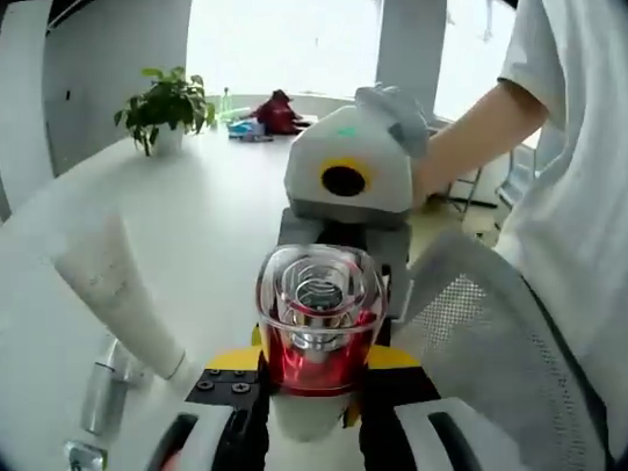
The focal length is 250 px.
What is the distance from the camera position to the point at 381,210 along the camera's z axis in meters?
0.139

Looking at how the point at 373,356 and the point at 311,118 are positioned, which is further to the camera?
the point at 311,118

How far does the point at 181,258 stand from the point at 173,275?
3.9 cm

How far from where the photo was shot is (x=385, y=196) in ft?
0.428

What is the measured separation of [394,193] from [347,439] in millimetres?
217

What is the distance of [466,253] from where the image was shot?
0.627 feet

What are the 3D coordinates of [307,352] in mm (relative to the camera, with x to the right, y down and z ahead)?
(-2, 40, 77)

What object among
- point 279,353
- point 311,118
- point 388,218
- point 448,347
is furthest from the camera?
point 311,118

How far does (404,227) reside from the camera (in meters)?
0.156

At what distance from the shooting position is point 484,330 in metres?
0.170

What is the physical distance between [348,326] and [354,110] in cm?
11.6

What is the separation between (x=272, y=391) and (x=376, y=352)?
0.049m

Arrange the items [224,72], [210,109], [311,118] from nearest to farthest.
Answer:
[210,109] < [311,118] < [224,72]

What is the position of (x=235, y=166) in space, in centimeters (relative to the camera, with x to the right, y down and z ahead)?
(-23.4, -20.5, 68.4)

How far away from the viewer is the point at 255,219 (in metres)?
0.456

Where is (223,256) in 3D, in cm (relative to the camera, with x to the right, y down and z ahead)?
(-14.0, 3.3, 36.2)

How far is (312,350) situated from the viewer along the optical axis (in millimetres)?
77

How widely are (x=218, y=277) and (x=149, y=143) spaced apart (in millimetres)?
704

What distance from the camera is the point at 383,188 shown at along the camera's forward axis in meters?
0.127

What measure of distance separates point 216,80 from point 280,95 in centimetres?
135.4

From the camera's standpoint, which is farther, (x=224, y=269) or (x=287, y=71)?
(x=287, y=71)

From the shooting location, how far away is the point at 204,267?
0.339m

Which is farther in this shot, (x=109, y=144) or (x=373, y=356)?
(x=109, y=144)
